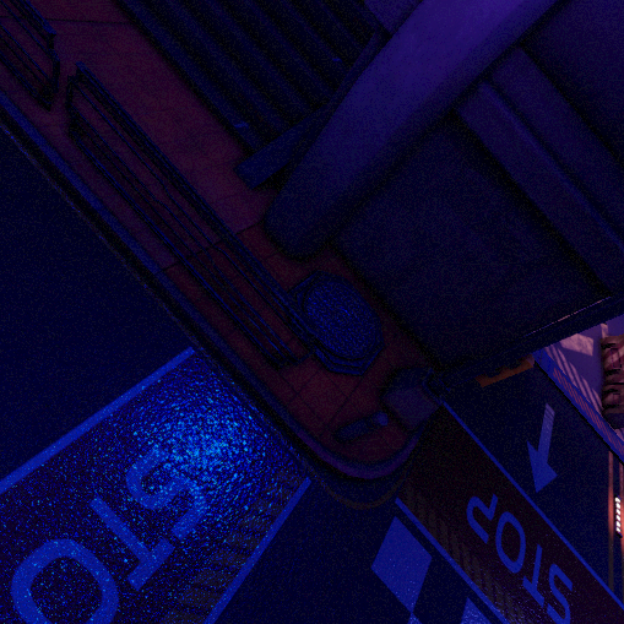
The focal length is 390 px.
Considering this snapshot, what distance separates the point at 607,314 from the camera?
470 cm

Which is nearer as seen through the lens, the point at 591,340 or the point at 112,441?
the point at 112,441

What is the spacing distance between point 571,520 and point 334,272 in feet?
25.7

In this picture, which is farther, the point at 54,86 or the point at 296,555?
the point at 54,86

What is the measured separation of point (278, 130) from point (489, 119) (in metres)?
4.49

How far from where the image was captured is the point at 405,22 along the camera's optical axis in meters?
5.13

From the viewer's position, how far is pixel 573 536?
8.48m

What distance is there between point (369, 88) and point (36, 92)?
5065 mm

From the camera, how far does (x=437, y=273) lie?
7.45 metres

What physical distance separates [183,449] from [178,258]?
285 centimetres

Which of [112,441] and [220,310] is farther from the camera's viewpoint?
[220,310]

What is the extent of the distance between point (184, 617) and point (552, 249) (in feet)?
23.1

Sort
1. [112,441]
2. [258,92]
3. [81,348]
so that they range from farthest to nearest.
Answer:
[258,92]
[81,348]
[112,441]

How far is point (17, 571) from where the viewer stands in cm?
378

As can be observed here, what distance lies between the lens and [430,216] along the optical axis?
7.00 meters

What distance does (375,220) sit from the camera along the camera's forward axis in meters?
7.62

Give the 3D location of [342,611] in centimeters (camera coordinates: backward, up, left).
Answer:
(-516, -400, -41)

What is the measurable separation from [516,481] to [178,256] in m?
8.22

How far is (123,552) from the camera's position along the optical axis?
4.26 metres

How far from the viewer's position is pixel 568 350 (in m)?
13.0

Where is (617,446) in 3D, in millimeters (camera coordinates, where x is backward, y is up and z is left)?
(-11446, -4042, -9136)

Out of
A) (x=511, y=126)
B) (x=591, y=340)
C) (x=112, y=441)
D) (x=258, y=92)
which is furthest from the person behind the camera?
(x=591, y=340)

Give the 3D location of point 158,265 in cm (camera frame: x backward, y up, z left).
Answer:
(-597, 69, 230)
